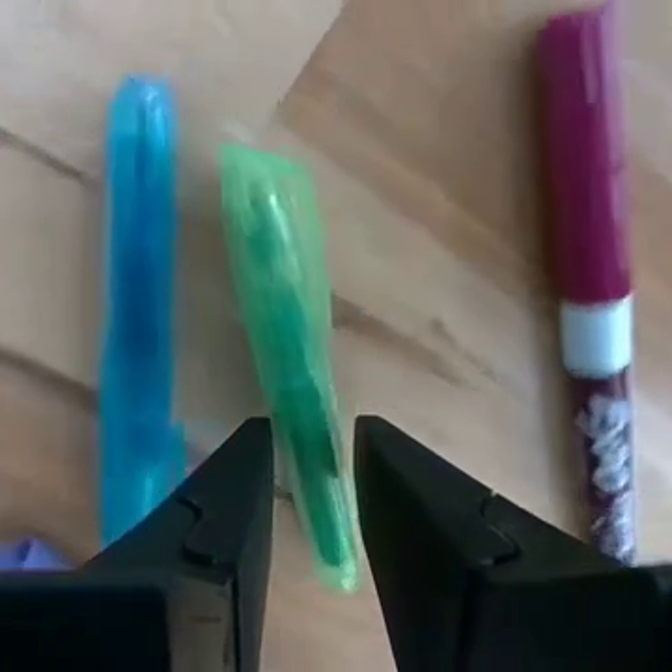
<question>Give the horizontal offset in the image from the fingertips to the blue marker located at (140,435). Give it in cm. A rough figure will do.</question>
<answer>left: 3 centimeters</answer>
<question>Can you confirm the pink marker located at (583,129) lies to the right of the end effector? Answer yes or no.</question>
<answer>yes</answer>
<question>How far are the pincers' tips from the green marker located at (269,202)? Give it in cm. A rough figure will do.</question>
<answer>4 centimeters</answer>
